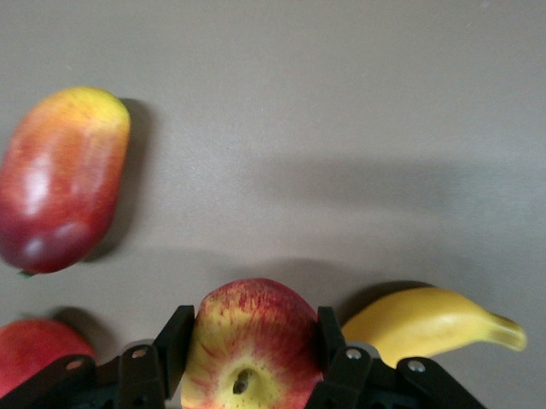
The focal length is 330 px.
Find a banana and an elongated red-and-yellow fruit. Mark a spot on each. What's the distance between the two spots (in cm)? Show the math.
Banana: at (426, 322), depth ~ 19.4 cm
Elongated red-and-yellow fruit: at (60, 179), depth ~ 18.0 cm
Offset in the image plane ~ 22.4 cm
Depth offset = 19.4 - 18.0 = 1.4 cm
Straight-line distance = sqrt(offset in the image plane**2 + depth offset**2) = sqrt(22.4**2 + 1.4**2) = 22.4 cm
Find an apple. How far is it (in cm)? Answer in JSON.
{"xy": [252, 340], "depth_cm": 13.5}
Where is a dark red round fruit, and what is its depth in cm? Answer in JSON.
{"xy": [34, 354], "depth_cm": 19.6}
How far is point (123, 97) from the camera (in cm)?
22.5
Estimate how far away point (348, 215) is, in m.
0.223
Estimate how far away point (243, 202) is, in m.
0.227
